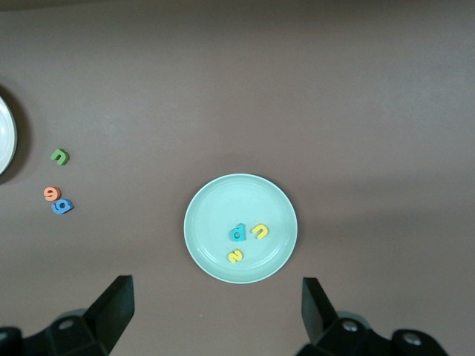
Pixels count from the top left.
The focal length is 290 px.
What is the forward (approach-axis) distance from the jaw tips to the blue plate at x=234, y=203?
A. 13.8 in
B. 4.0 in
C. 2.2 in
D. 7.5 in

A.

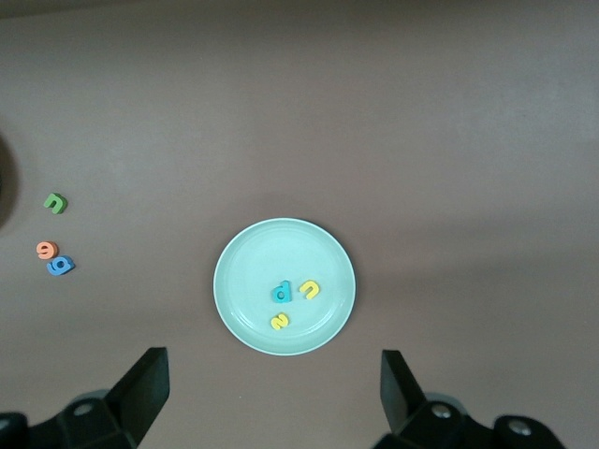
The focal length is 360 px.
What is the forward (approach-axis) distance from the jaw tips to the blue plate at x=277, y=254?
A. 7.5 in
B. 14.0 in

B.

